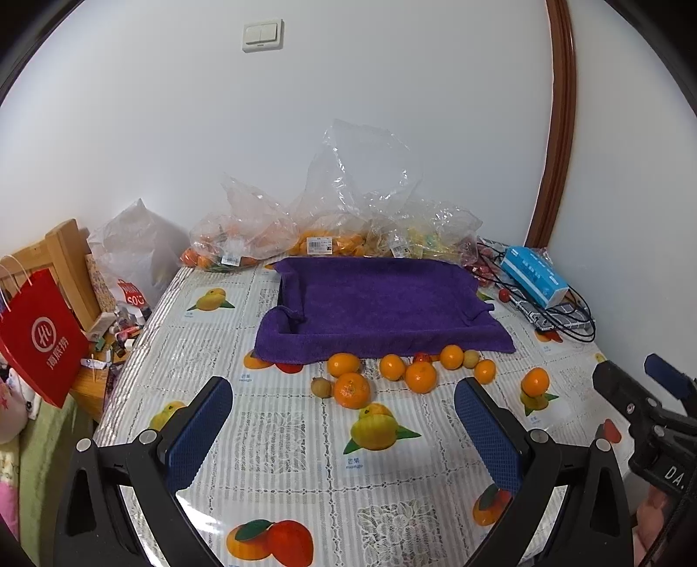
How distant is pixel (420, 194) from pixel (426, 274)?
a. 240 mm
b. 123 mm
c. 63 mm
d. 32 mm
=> a
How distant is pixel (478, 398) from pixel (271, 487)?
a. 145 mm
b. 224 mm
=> b
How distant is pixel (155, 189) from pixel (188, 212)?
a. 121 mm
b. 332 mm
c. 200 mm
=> a
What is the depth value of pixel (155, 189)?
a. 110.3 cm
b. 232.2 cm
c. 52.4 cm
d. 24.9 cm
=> c
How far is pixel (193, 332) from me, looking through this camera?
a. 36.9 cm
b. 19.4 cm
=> a
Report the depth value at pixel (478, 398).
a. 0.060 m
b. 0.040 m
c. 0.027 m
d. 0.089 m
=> d
